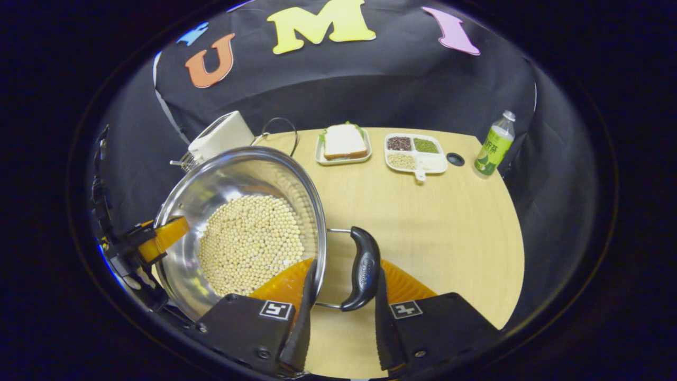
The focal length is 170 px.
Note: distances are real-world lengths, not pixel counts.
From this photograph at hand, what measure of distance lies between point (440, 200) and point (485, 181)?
0.17 metres

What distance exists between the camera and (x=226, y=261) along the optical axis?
18.3cm

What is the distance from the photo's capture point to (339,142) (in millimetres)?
432

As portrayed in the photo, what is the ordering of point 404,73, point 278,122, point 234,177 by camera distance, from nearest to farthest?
point 234,177 → point 404,73 → point 278,122

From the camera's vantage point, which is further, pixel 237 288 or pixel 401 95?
pixel 401 95

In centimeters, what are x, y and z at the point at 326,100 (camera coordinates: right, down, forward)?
(-5.0, -39.8, 54.3)

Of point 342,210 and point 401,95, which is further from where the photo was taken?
point 401,95

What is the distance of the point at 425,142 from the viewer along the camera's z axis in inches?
16.83

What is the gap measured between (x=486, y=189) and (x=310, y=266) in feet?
1.46

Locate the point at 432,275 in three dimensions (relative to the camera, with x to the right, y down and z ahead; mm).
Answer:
(163, 162, 237)

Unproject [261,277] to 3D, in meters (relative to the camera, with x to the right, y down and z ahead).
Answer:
(-0.096, 0.114, 0.169)

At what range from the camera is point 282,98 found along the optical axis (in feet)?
1.77

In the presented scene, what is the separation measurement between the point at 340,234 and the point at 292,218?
138 mm

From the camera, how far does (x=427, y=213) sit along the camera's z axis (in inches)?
12.42

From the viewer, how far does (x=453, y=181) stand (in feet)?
1.14

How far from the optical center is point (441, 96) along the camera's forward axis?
44.4cm

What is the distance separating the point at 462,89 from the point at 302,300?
2.497 feet

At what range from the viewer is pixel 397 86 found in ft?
1.51

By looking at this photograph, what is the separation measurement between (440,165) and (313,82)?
1.715ft

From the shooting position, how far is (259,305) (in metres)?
0.06

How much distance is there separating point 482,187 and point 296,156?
0.53 m

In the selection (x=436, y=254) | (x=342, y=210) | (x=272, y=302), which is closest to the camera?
(x=272, y=302)

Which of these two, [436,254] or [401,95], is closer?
[436,254]
